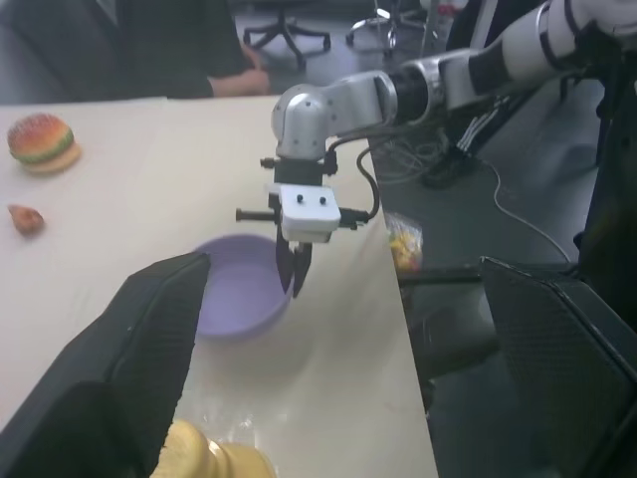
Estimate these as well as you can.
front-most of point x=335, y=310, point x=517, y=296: point x=517, y=296
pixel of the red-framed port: red-framed port not found
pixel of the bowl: x=234, y=300
